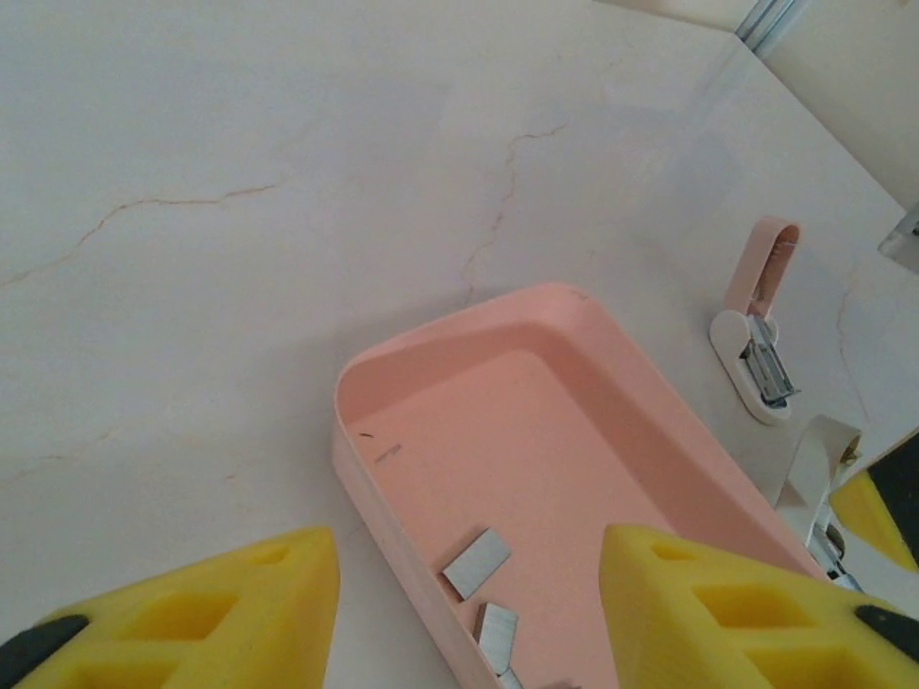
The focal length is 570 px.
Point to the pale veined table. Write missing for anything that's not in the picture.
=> 287,171
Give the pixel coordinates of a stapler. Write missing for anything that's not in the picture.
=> 761,345
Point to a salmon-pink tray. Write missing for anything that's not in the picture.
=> 547,431
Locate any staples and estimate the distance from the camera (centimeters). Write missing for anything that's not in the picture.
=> 478,561, 20 centimetres
